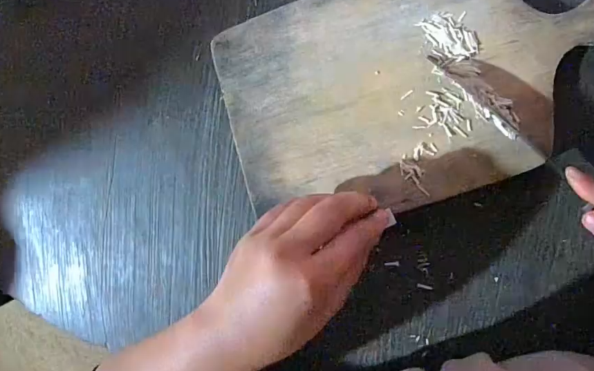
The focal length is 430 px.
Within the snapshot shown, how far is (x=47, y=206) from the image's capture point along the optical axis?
15.54 inches

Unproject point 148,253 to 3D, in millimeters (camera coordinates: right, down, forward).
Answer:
(-130, 62, 354)

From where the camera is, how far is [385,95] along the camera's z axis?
0.27 m

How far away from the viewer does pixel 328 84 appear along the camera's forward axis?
0.914 feet

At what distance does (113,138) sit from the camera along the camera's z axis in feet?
1.17

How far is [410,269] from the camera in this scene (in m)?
0.29

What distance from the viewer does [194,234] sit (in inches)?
13.30

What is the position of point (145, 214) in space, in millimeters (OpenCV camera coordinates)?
(-130, 28, 351)

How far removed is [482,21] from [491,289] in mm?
187

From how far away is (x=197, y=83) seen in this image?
32.5cm

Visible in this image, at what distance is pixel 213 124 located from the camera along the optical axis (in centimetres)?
32.5

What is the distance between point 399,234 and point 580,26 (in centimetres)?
19.3

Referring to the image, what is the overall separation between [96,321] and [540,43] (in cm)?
45.9

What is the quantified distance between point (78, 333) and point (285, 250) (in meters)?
0.32

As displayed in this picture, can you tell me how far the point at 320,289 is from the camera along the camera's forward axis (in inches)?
9.13

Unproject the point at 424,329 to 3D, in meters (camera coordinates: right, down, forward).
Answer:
(0.090, 0.109, 0.290)
